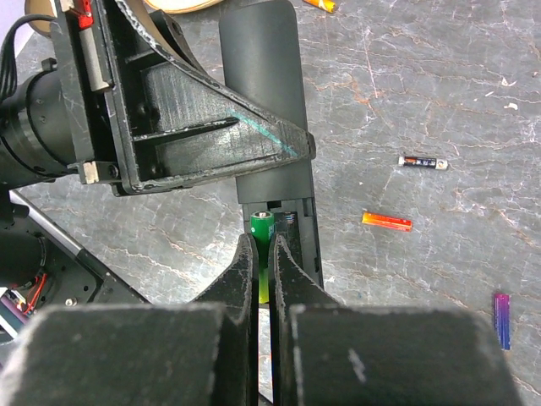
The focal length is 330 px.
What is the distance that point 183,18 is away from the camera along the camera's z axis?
0.42 m

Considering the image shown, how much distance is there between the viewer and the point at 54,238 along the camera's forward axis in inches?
15.28

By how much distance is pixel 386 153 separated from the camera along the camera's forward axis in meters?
0.32

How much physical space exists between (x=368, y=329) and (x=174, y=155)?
0.15m

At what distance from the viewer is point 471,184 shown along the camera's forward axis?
0.30 meters

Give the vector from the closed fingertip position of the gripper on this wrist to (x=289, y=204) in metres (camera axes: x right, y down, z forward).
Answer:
(0.012, -0.018, 0.012)

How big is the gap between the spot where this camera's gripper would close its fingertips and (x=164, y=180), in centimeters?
5.4

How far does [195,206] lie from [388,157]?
205 millimetres

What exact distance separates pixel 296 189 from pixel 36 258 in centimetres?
34.7

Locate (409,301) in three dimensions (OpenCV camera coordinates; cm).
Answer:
(12.4, 8.7, 29.0)

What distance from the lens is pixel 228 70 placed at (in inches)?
6.44

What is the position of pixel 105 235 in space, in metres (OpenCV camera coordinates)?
(-0.188, 0.037, 0.378)

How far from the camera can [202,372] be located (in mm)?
42

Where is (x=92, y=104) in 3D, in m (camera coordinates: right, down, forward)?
(-0.083, -0.047, 0.154)

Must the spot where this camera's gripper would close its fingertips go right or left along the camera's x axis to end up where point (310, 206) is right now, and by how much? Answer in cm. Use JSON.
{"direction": "right", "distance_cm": 2.3}

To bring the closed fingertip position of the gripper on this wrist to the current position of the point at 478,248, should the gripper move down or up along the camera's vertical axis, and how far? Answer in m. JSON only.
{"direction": "down", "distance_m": 0.021}

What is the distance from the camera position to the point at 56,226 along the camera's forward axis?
0.40 m

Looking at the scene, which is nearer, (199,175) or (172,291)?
(199,175)

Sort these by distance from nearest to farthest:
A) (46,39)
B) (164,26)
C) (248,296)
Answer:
1. (248,296)
2. (164,26)
3. (46,39)

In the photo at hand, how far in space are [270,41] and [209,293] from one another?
0.397 ft

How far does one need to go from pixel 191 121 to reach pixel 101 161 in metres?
0.05

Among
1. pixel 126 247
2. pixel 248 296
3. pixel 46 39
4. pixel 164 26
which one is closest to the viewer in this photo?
pixel 248 296

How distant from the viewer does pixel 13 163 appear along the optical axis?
0.602 ft

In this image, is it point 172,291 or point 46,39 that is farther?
point 46,39

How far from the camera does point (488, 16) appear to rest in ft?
1.07

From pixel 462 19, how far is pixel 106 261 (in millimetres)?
459

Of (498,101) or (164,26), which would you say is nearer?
(164,26)
